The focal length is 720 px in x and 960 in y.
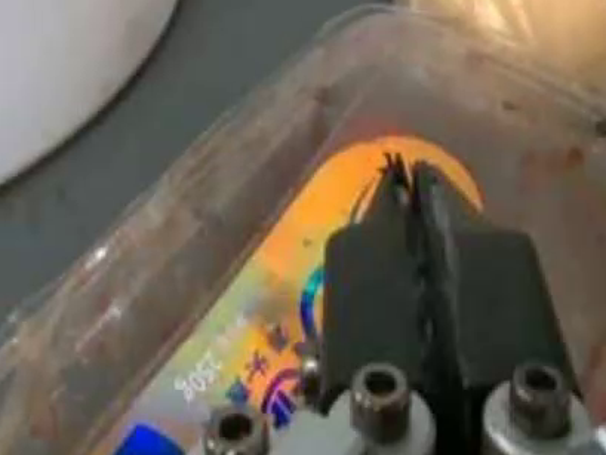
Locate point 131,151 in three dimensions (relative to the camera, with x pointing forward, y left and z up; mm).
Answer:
(225, 52, 18)

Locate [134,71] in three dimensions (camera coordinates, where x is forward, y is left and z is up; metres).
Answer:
(0.240, 0.055, 0.038)

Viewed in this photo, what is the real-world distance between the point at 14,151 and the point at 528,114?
5.69 inches

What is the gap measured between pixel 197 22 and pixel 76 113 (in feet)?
0.176

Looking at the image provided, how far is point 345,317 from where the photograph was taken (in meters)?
0.107

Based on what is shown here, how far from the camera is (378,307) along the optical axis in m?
0.108

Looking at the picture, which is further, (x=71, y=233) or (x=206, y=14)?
(x=206, y=14)

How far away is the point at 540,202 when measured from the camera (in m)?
0.159

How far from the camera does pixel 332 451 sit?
7.8cm

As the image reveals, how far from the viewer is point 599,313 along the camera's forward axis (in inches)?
5.71

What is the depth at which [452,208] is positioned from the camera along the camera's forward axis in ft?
0.414

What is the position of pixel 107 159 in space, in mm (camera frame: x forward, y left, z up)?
(225, 59, 16)

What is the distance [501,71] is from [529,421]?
0.106 metres

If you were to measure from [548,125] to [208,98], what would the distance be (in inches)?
4.29

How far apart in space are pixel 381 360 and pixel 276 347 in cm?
3.9

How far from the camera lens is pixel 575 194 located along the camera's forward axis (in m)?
0.159

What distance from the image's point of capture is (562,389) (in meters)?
0.088

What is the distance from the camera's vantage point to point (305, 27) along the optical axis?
246 mm
